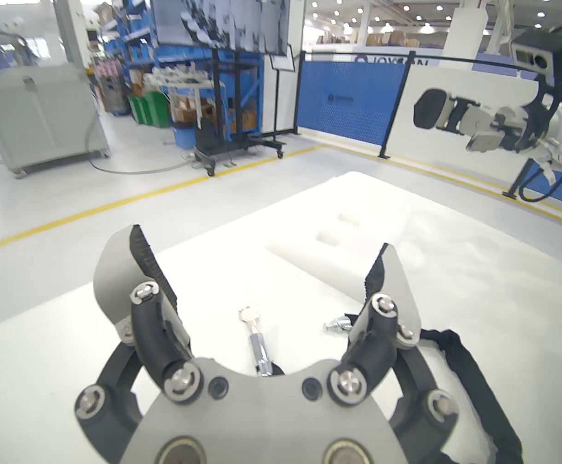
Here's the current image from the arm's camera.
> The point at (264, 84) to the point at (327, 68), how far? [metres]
About 0.90 m, straight-line.
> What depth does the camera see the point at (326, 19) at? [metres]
Estimated at 3.38 m.
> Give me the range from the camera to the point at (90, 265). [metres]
Around 1.10 m.
